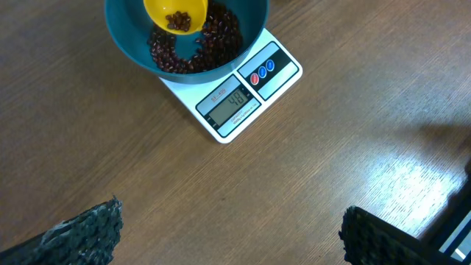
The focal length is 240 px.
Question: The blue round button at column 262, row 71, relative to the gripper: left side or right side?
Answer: Right, that's it.

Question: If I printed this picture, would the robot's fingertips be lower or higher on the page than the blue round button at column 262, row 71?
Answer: The robot's fingertips are lower in the picture.

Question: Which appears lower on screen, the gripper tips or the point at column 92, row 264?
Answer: The point at column 92, row 264 is lower in the 2D image.

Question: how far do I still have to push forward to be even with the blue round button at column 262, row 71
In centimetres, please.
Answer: About 25.3 centimetres along the axis.

